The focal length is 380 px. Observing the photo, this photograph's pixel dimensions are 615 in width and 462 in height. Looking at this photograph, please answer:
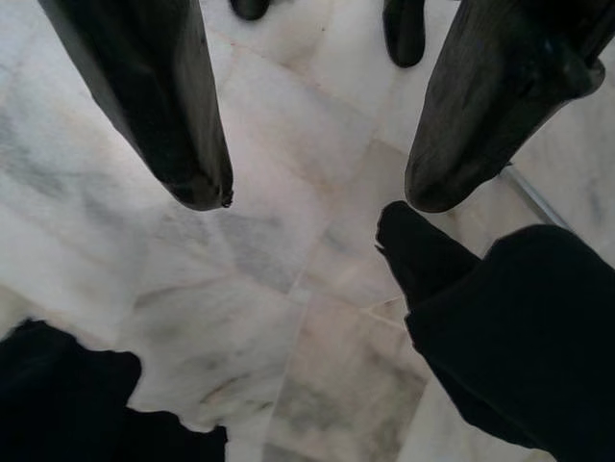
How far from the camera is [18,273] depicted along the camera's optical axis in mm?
623

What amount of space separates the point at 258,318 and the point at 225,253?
13.6 centimetres

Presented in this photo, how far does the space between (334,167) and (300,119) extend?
101mm

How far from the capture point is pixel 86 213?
0.624 m

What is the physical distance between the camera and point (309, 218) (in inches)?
27.14

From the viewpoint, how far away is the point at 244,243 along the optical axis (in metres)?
0.678

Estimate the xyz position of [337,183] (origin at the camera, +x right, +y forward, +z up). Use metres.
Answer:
(0.051, 0.685, 0.095)

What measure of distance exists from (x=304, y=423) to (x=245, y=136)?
57.7 centimetres

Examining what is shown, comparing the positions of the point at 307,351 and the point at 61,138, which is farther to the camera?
the point at 307,351

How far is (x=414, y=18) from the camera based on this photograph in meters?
0.626

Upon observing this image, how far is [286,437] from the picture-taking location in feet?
2.570

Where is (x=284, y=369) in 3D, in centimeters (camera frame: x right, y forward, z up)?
(-4.7, 74.5, -25.7)

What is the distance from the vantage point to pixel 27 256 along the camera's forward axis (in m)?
0.620

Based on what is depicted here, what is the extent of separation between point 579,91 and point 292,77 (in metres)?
0.611

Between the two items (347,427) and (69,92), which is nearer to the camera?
(69,92)

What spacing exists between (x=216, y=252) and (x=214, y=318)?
12.2 cm

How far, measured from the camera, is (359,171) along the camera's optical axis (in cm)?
68.7

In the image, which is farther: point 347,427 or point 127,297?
point 347,427

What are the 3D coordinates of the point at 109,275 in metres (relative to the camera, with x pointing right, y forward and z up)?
(-0.340, 0.649, -0.066)

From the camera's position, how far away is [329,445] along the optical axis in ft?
2.654

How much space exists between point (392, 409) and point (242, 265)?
455 millimetres
